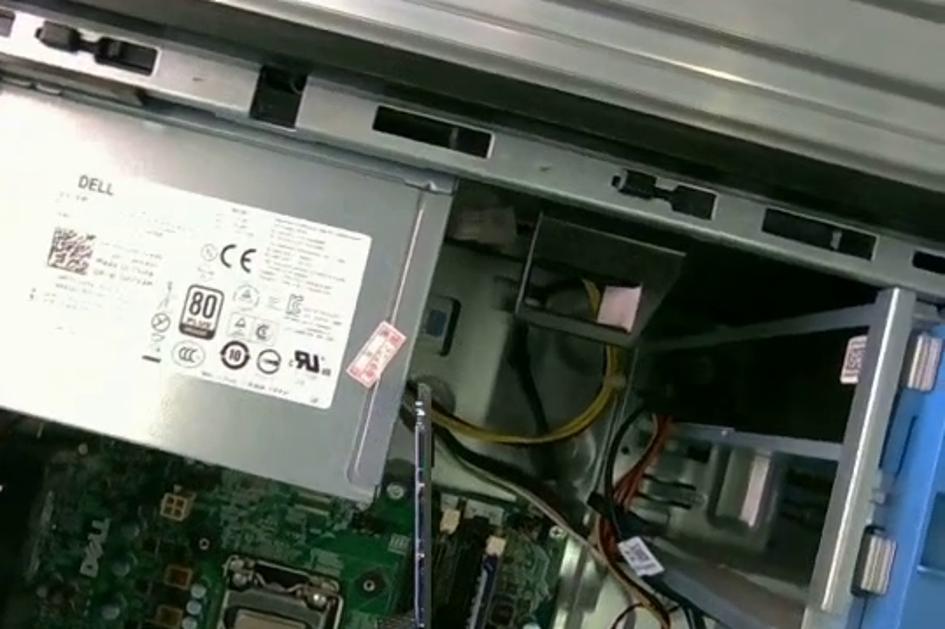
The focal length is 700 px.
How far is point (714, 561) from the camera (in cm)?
30.9
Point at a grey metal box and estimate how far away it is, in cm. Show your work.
Position in the image: (100, 300)
Opposite edges: (107, 434), (189, 116)
Span in pixels = sqrt((189 - 107)**2 + (434 - 116)**2) = 328 px
True span ~ 7.8 cm
Depth = focal length * true span / span in pixels = 700 * 7.8 / 328 = 16.6 cm
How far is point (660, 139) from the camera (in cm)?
15.1
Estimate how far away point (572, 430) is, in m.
0.276
